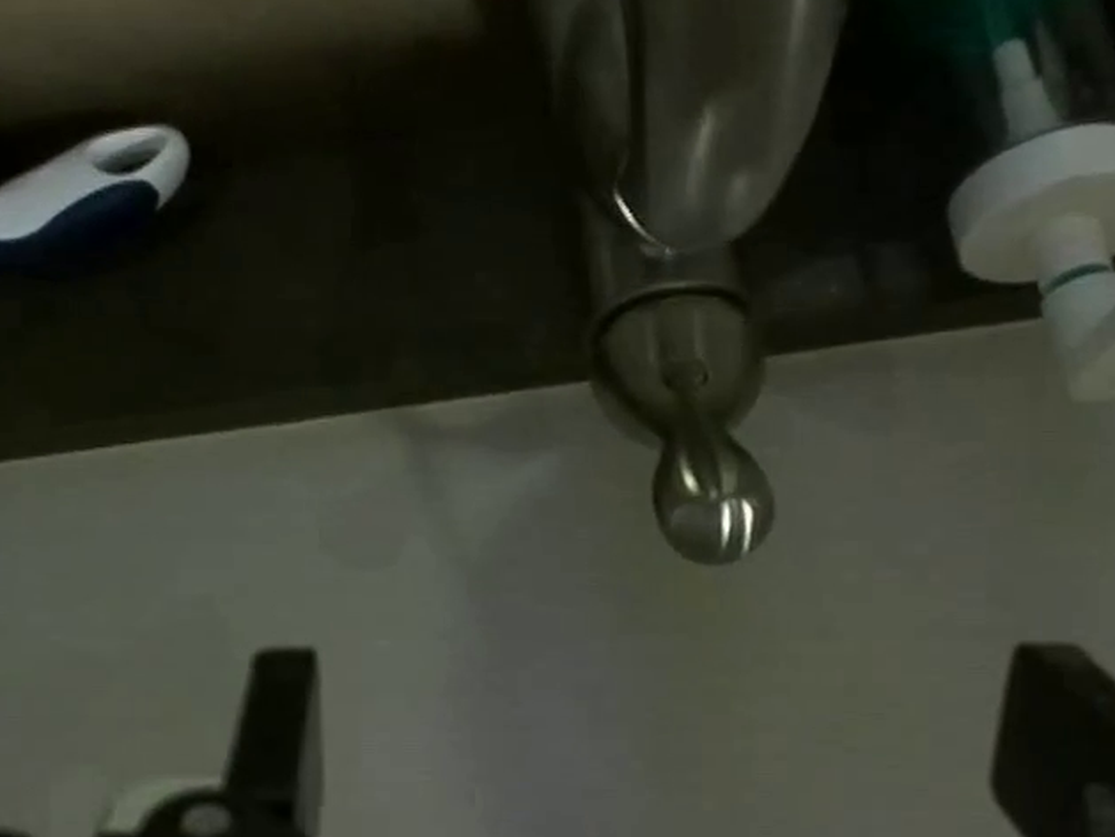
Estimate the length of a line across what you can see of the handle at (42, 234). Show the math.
Physical size ≈ 3.3 cm
Opposite edges: (26, 172), (51, 270)
Size in the image = √((51 − 26)² + (270 − 172)²) = 101 px
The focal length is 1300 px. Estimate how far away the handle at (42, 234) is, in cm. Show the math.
Depth = focal length × physical size ÷ size in the image = 1300 × 3.3 ÷ 101 = 42.5 cm
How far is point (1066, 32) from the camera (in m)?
0.393
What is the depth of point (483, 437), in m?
0.483
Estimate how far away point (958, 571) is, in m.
0.450
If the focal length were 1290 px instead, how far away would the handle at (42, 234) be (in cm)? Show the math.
Depth = focal length × physical size ÷ size in the image = 1290 × 3.3 ÷ 101 = 42.1 cm
